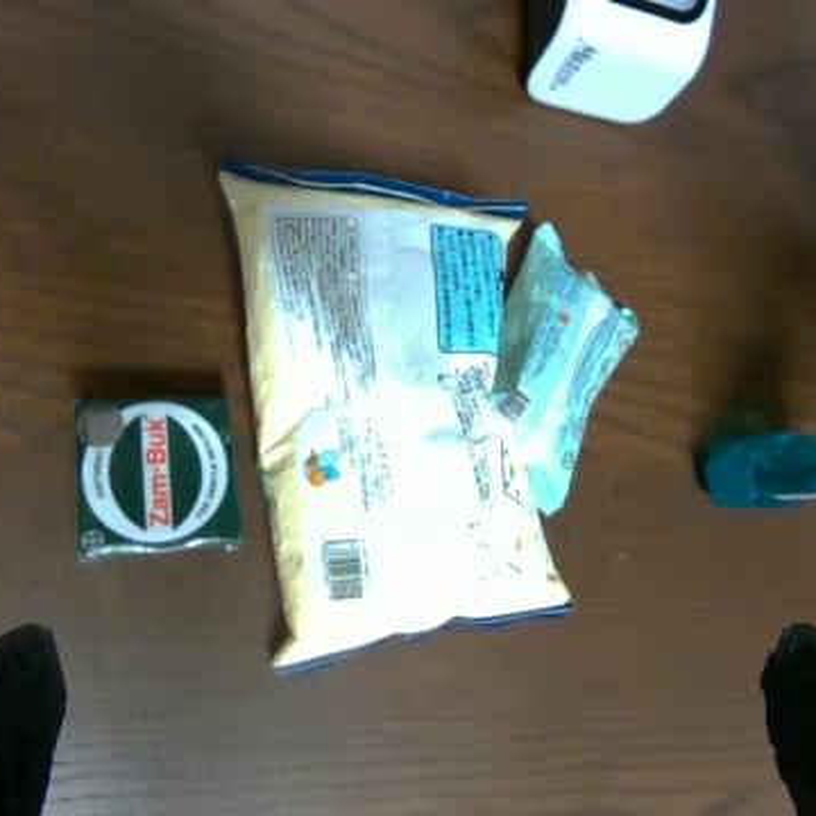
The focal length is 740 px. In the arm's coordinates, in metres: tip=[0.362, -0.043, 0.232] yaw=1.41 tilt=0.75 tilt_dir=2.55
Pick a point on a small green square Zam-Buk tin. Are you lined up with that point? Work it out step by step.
Small green square Zam-Buk tin: at (157, 443)
Going straight down, the gripper lands at: (201, 594)
Gap right in the image ≈ -0.024 m
Gap up in the image ≈ 0.060 m
Image right, in the arm's axes = (cos(yaw), sin(yaw)) = (cos(1.41), sin(1.41)) = (0.160, 0.987)
Image up, in the arm's axes = (-sin(yaw), cos(yaw)) = (-0.987, 0.160)
Move = gap right × image right + gap up × image up = -0.024 × (0.160, 0.987) + 0.060 × (-0.987, 0.160) = (-0.063, -0.014) m
New position = tip + move = (0.362, -0.043) + (-0.063, -0.014) = (0.299, -0.057) m
Distance to move = √((-0.063)² + (-0.014)²) = 0.065 m
Lined up (within 0.02 m)? 0.065 ≥ 0.02, so no
